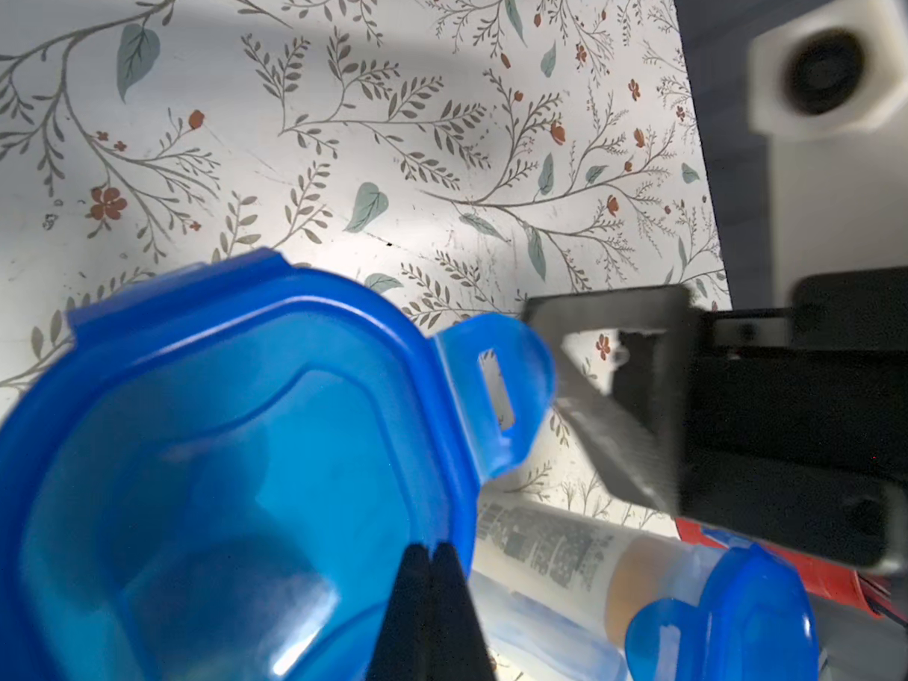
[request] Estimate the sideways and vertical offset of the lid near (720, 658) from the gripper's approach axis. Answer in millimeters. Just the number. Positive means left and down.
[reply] -92, 78
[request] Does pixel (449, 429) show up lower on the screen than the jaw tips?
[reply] no
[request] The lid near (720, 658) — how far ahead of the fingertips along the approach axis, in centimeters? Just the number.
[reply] 2.7
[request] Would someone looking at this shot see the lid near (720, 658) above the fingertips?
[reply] no
